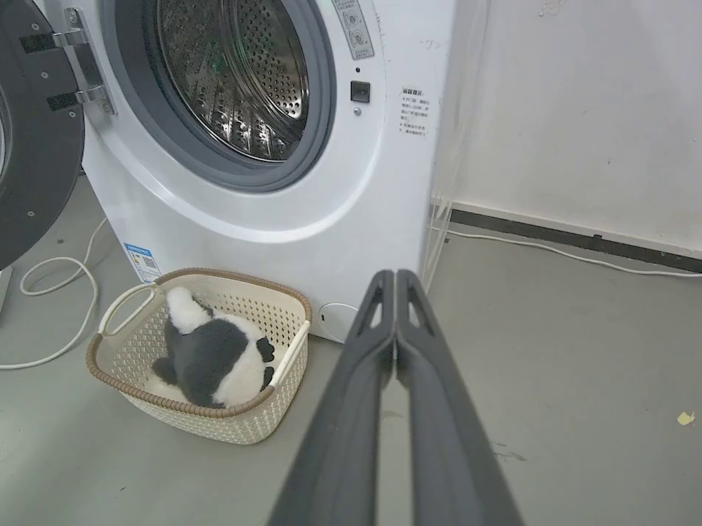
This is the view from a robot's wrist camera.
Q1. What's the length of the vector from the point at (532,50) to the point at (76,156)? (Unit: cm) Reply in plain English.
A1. Around 85.1 centimeters, point to point.

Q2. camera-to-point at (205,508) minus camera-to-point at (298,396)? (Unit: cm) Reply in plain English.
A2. Something like -12.1 centimeters.

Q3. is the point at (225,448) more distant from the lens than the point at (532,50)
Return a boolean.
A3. False

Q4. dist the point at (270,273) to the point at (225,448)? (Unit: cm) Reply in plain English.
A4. Somewhere around 28.2 centimeters.

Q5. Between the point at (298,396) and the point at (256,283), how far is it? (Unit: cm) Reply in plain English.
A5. It's about 21.0 centimeters.

